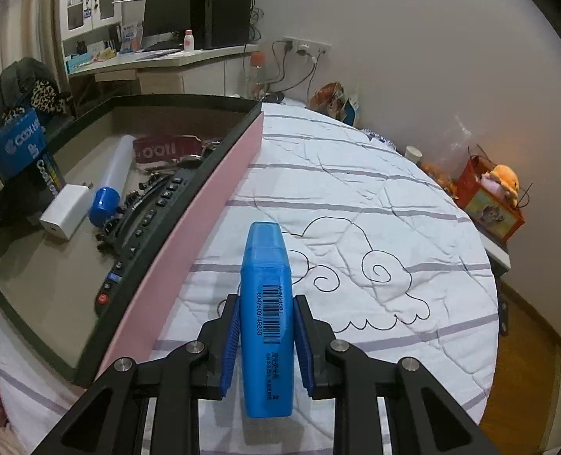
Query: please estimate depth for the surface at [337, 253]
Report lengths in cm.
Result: 18cm
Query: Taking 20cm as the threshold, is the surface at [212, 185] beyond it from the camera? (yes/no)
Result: no
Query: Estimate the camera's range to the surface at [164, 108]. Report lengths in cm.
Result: 26cm
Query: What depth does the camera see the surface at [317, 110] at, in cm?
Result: 100cm
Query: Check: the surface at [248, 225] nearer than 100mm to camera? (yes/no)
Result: no
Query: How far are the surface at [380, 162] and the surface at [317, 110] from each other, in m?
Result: 0.85m
